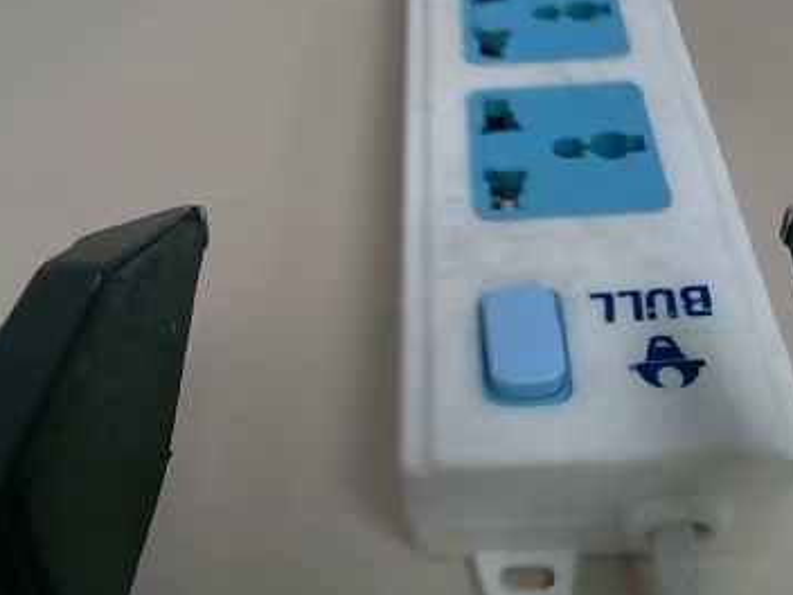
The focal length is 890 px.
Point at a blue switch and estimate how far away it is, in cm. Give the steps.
Position in the image: (523, 327)
Edge pixels: (484, 347), (565, 341)
Size in pixels = √((565 − 484)² + (347 − 341)²) = 81 px
Physical size ≈ 1.1 cm
Depth = focal length × physical size ÷ size in pixels = 890 × 1.1 ÷ 81 = 12.1 cm
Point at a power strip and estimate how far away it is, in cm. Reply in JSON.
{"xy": [602, 395], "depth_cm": 12.2}
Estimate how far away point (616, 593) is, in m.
0.137
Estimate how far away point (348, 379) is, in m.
0.169
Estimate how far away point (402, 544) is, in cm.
14.6
